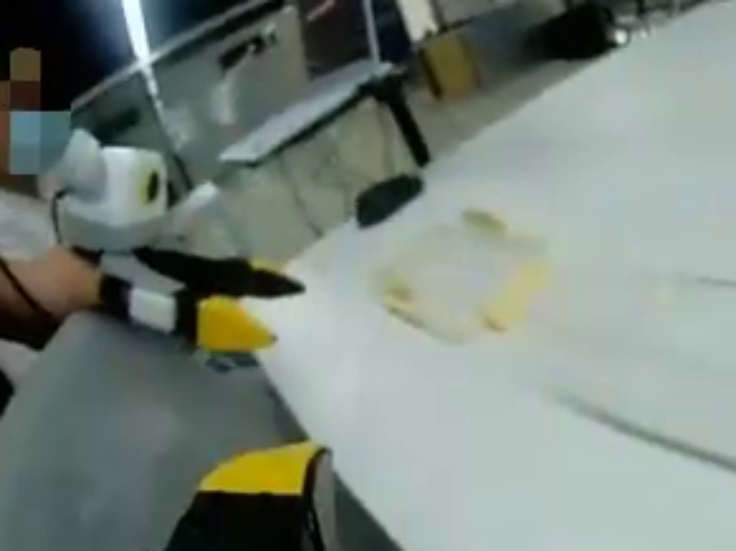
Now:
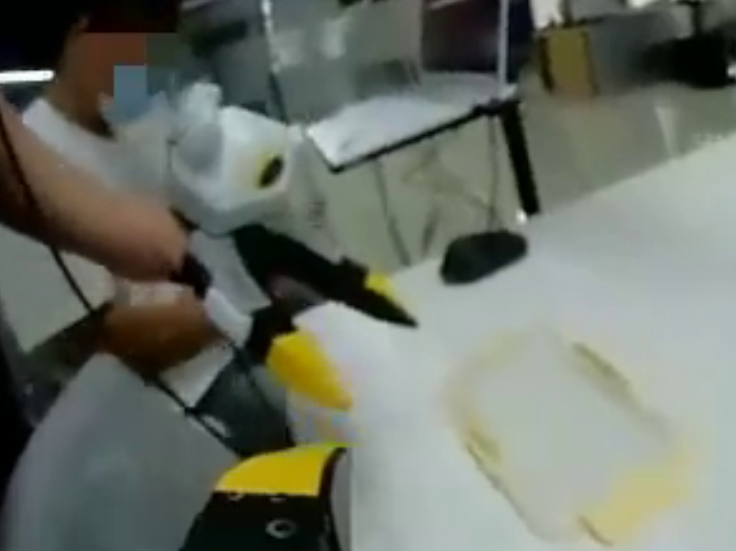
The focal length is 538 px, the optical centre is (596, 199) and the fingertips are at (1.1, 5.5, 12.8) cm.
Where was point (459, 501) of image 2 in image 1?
[386, 344]
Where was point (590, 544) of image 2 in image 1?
[489, 334]
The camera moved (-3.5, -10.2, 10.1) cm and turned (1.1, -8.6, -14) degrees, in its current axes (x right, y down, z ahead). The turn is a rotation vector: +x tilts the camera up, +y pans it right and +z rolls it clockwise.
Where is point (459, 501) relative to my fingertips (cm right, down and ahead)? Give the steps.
In image 1: (386, 344)
Lens distortion: too large to triangulate
Estimated depth ≈ 27.9 cm
Right of the camera ≈ -8.3 cm
Down from the camera ≈ 18.2 cm
Offset = (right, down, depth) - fingertips = (-8.3, 18.2, 27.9) - (1.1, 5.5, 12.8) = (-9.4, 12.7, 15.1) cm
Between the fingers? no
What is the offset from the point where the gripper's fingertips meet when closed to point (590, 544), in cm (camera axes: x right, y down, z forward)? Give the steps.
In image 1: (489, 334)
Lens distortion: too large to triangulate
Estimated depth ≈ 24.3 cm
Right of the camera ≈ -0.3 cm
Down from the camera ≈ 18.3 cm
Offset = (right, down, depth) - fingertips = (-0.3, 18.3, 24.3) - (1.1, 5.5, 12.8) = (-1.4, 12.8, 11.5) cm
Between the fingers? no
